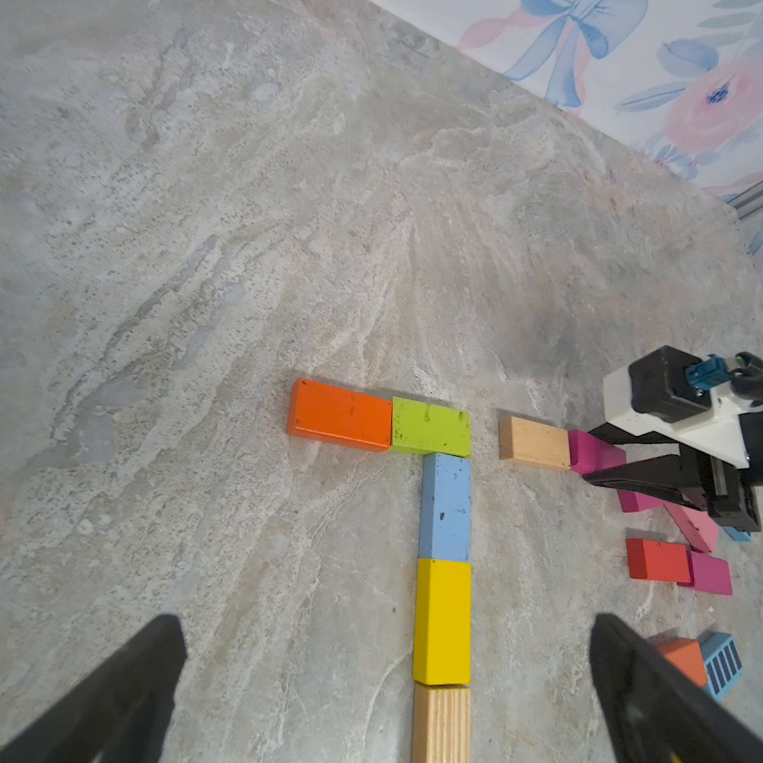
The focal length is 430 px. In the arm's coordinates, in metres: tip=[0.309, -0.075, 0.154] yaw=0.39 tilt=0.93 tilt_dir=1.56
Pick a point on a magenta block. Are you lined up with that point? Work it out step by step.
Magenta block: pixel (585, 449)
Going straight down, the gripper lands at: (254, 591)
Error right in the image ≈ 0.242 m
Error up in the image ≈ 0.089 m
Image right, in the arm's axes = (cos(yaw), sin(yaw)) = (cos(0.39), sin(0.39)) = (0.925, 0.380)
Image up, in the arm's axes = (-sin(yaw), cos(yaw)) = (-0.380, 0.925)
Move = error right × image right + error up × image up = 0.242 × (0.925, 0.380) + 0.089 × (-0.380, 0.925) = (0.190, 0.174) m
Target = tip + move = (0.309, -0.075) + (0.190, 0.174) = (0.499, 0.099) m
Length of the move = √(0.190² + 0.174²) = 0.258 m
Lined up (within 0.02 m)? 0.258 ≥ 0.02, so no
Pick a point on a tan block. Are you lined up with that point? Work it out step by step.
Tan block: pixel (533, 443)
Going straight down, the gripper lands at: (254, 591)
Error right in the image ≈ 0.189 m
Error up in the image ≈ 0.088 m
Image right, in the arm's axes = (cos(yaw), sin(yaw)) = (cos(0.39), sin(0.39)) = (0.925, 0.380)
Image up, in the arm's axes = (-sin(yaw), cos(yaw)) = (-0.380, 0.925)
Move = error right × image right + error up × image up = 0.189 × (0.925, 0.380) + 0.088 × (-0.380, 0.925) = (0.141, 0.153) m
Target = tip + move = (0.309, -0.075) + (0.141, 0.153) = (0.450, 0.078) m
Length of the move = √(0.141² + 0.153²) = 0.208 m
Lined up (within 0.02 m)? 0.208 ≥ 0.02, so no
